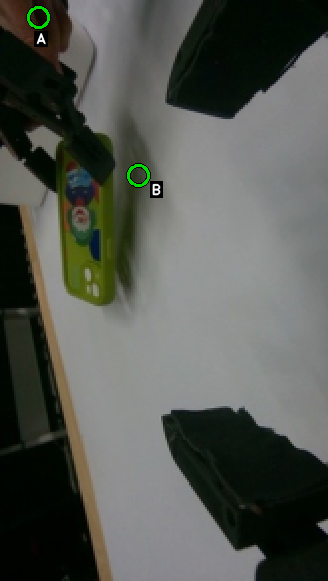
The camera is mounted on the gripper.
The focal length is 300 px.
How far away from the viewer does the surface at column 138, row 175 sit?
Roughly 11.6 inches
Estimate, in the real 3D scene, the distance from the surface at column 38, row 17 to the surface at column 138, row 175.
Roughly 5.2 inches
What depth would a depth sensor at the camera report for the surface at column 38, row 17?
Roughly 8.4 inches
